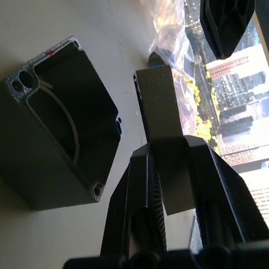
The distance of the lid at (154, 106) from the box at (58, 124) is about 8.1 centimeters.
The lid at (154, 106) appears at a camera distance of 9.4 centimeters.
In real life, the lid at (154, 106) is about 6.5 centimeters long.
